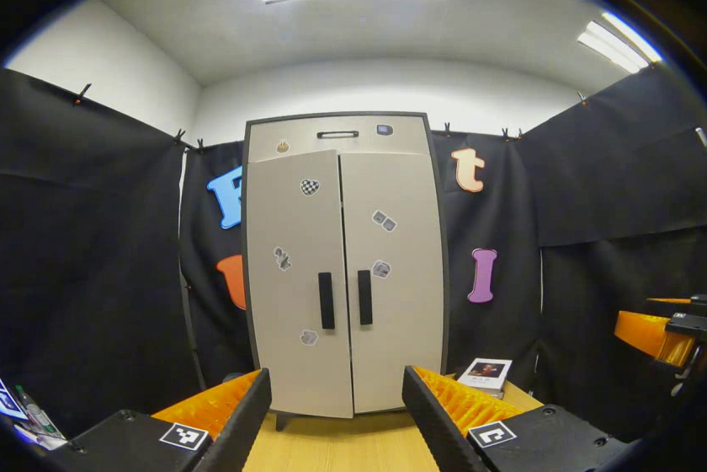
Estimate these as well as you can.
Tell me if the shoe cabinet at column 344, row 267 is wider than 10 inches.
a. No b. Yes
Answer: b.
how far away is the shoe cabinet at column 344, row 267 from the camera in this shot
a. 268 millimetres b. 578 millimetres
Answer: b.
